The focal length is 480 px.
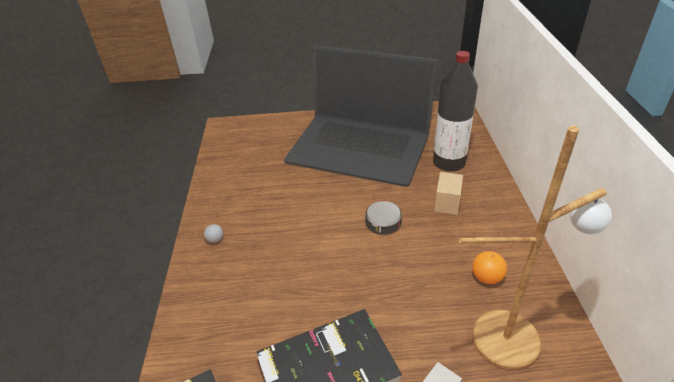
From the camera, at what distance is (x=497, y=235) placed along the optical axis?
1.10 meters

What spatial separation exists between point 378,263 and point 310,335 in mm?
244

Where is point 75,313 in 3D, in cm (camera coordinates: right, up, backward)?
(-95.5, -44.6, -177.2)

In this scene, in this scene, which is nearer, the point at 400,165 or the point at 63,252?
the point at 400,165

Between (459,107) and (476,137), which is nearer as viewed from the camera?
(459,107)

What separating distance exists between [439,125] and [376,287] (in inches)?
18.09

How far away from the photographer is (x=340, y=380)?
0.82 m

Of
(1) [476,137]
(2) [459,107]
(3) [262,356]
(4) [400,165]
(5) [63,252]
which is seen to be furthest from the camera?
(5) [63,252]

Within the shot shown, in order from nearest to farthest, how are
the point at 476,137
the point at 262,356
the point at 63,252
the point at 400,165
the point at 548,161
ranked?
the point at 262,356
the point at 548,161
the point at 400,165
the point at 476,137
the point at 63,252

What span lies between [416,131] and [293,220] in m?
0.48

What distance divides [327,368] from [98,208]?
175.3cm

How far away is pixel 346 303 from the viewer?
3.223 feet

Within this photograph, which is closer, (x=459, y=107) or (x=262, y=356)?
(x=262, y=356)

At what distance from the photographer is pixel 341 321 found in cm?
91.1

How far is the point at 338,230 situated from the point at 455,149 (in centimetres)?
37.3

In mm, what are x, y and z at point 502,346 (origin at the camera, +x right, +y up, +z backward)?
(300, -282, -878)

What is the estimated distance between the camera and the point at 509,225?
1.13 m

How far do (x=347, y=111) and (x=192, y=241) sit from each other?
0.61 meters

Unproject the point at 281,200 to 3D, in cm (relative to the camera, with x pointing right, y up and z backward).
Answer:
(-14.0, -2.5, -122.9)

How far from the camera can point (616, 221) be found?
0.82m

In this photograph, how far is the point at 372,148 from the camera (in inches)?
53.54

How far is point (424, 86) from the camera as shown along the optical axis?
1.33 meters

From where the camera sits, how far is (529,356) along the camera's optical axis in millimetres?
862
